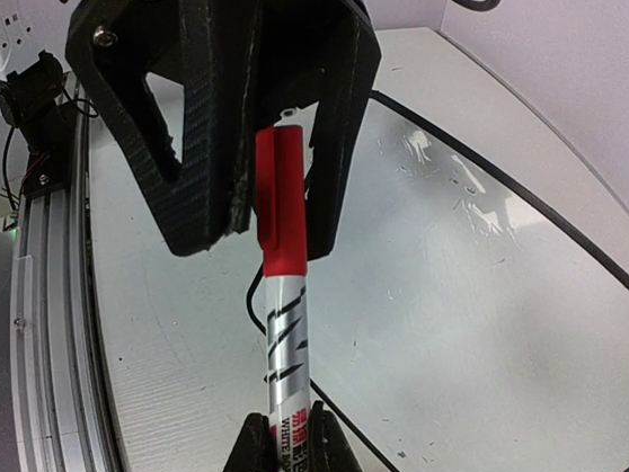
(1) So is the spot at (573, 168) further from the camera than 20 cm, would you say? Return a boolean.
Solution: True
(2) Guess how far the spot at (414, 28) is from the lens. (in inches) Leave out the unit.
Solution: 29.7
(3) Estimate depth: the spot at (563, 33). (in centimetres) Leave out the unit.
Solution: 50.9
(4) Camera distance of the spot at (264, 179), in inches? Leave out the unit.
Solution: 3.8
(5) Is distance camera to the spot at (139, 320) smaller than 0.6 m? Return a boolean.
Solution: True
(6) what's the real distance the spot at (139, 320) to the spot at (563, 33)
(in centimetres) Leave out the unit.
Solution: 75.0
